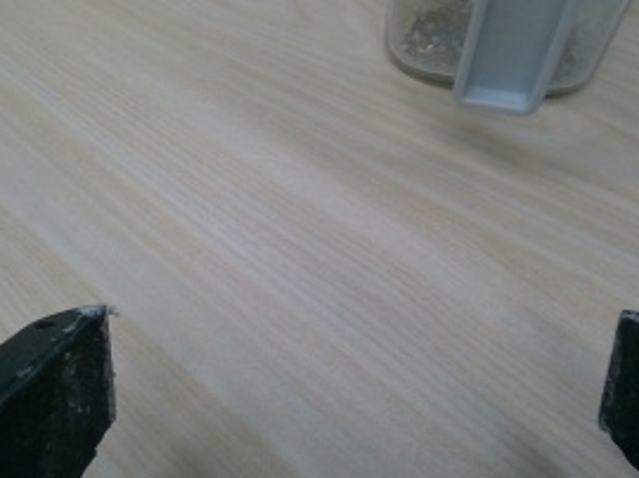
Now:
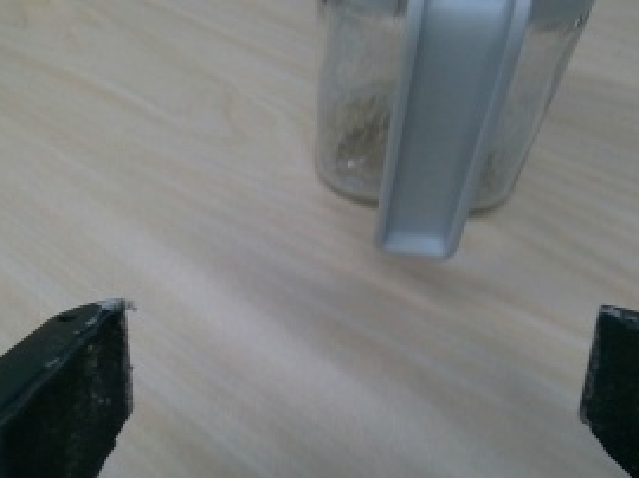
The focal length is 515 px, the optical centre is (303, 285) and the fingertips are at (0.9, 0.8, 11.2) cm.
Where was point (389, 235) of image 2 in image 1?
[469, 89]
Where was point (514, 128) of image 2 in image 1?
[600, 10]
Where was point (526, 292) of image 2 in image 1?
[605, 171]
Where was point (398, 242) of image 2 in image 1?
[478, 96]
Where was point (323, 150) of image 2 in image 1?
[393, 31]
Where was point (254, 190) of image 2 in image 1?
[321, 68]
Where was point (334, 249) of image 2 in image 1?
[403, 123]
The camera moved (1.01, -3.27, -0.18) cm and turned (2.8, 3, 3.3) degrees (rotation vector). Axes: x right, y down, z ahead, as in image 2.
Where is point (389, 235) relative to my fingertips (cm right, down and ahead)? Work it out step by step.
In image 1: (469, 89)
Lens distortion: small
Corrected for the turn = (469, 89) rotated by (-2.8, -3, -3.3) degrees = (427, 112)
Parallax in y = 112 - 235 = -123 px
Pixels from centre = 112 - 285 = -173 px
Depth = (focal length × move down - pixels from centre × move ahead) / parallax = (515 × (-3.27) - (-173) × (-0.18)) / (-123) = (-1684.05 - 31.14) / (-123) = -1715.19 / (-123) = 13.9 cm
Right of the camera = (x - centre x) × depth / focal length = (389 - 303) × 13.9 / 515 = 2.3 cm
Down from the camera = (y - centre y) × depth / focal length = (235 - 285) × 13.9 / 515 = -1.3 cm
From the fingertips = (right, down, depth) - fingertips = (2.3, -1.3, 13.9) - (0.9, 0.8, 11.2) = (1.4, -2.1, 2.7) cm
Between the fingers? no
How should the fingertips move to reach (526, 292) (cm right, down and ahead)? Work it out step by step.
In image 1: (605, 171)
Lens distortion: small
Corrected for the turn = (605, 171) rotated by (-2.8, -3, -3.3) degrees = (561, 184)
Parallax in y = 184 - 292 = -108 px
Pixels from centre = 184 - 285 = -101 px
Depth = (focal length × move down - pixels from centre × move ahead) / parallax = (515 × (-3.27) - (-101) × (-0.18)) / (-108) = (-1684.05 - 18.18) / (-108) = -1702.23 / (-108) = 15.8 cm
Right of the camera = (x - centre x) × depth / focal length = (526 - 303) × 15.8 / 515 = 6.8 cm
Down from the camera = (y - centre y) × depth / focal length = (292 - 285) × 15.8 / 515 = 0.2 cm
From the fingertips = (right, down, depth) - fingertips = (6.8, 0.2, 15.8) - (0.9, 0.8, 11.2) = (5.9, -0.6, 4.6) cm
Between the fingers? no
